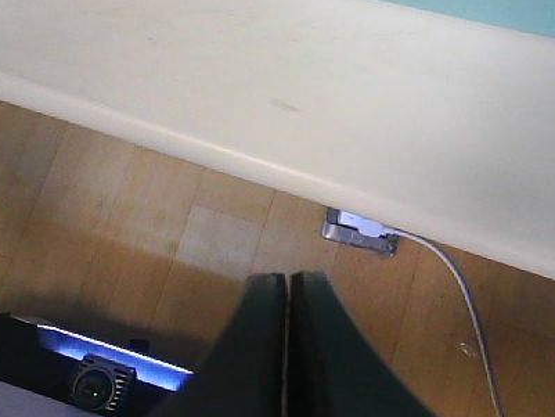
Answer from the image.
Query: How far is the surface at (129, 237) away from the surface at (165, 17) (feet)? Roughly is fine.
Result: I get 3 feet.
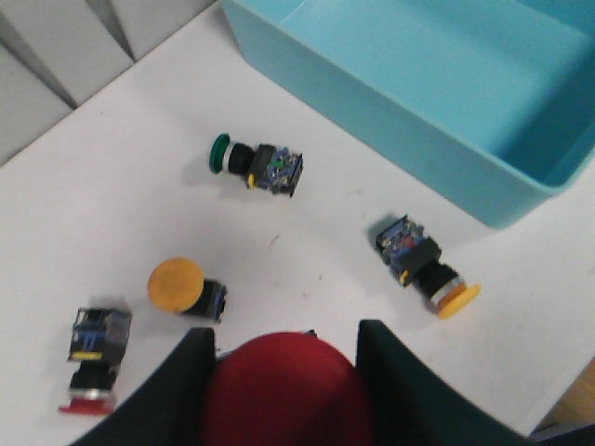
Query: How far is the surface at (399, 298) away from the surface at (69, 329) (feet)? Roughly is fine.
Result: I get 1 foot.
